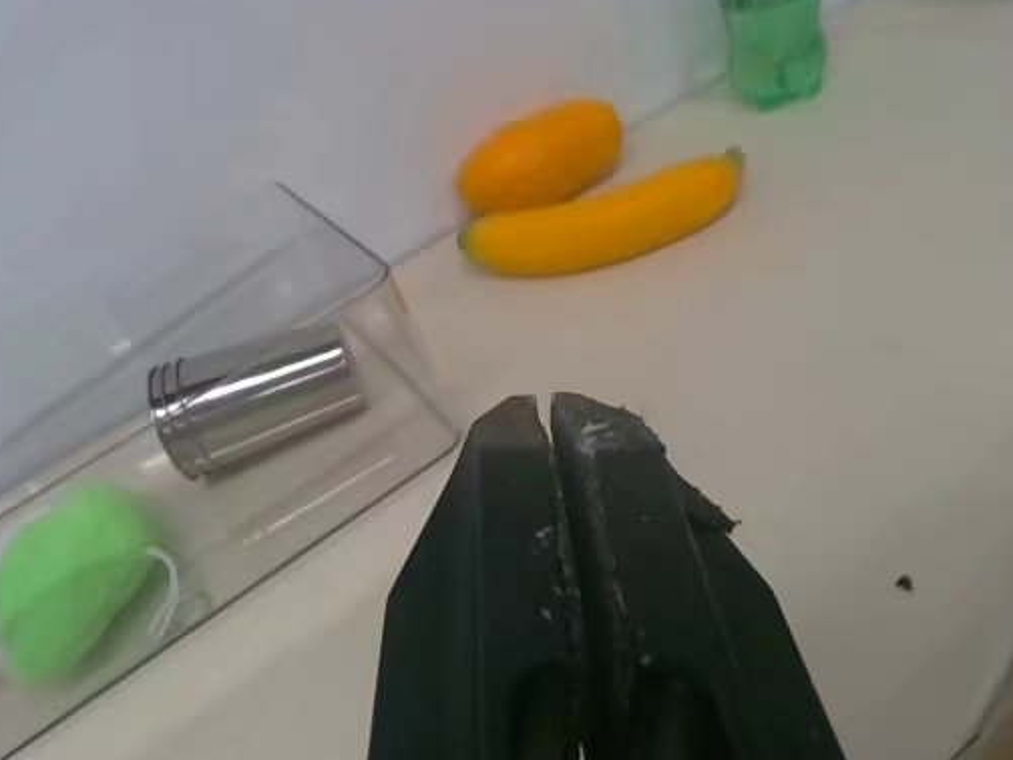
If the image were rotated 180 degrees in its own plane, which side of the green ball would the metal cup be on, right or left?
Left

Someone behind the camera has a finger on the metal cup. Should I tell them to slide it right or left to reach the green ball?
Left

